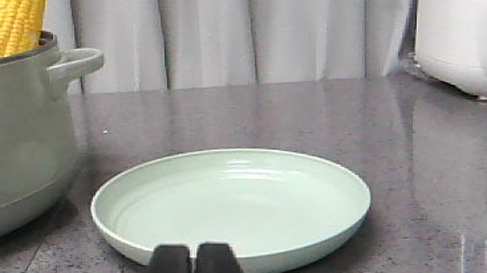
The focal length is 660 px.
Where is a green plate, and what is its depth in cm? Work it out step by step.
Position in the image: (283, 207)
Edges: (92, 212), (365, 212)
Apparent size = 365 − 92 = 273 px
Real size ≈ 18.7 cm
Distance from the camera = focal length × real size / apparent size = 660 × 18.7 / 273 = 45.2 cm
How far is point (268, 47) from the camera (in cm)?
94.1
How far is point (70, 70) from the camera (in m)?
0.48
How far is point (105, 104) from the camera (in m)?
0.88
